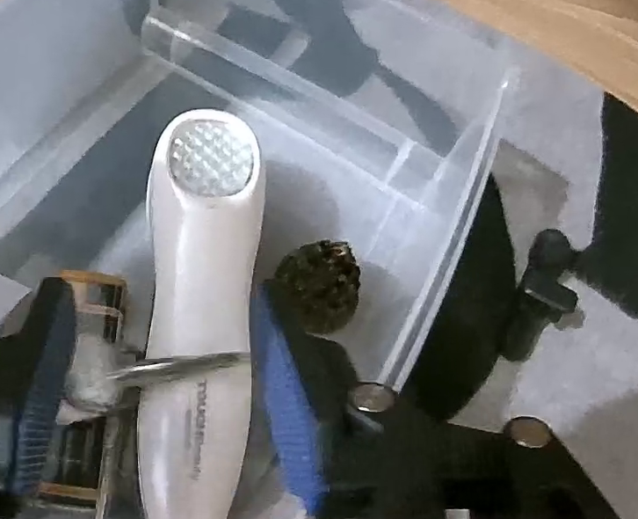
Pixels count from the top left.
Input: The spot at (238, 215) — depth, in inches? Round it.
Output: 7 in
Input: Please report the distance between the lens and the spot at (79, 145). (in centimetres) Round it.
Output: 20 cm
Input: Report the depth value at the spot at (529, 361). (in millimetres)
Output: 215 mm
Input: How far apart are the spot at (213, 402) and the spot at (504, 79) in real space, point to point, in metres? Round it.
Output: 0.14 m
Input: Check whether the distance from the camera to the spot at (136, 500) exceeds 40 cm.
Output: no
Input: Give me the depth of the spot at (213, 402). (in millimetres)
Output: 148 mm
